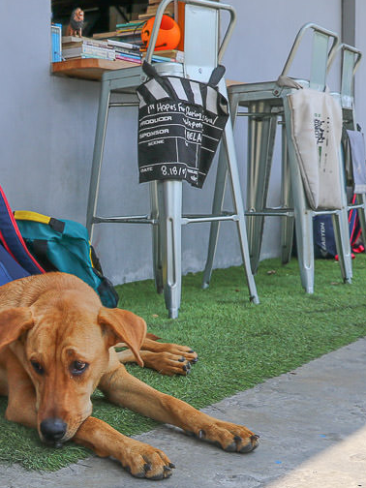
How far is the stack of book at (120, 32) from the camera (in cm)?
458.2
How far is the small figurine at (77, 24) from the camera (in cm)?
437.9
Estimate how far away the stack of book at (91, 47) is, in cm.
322.3
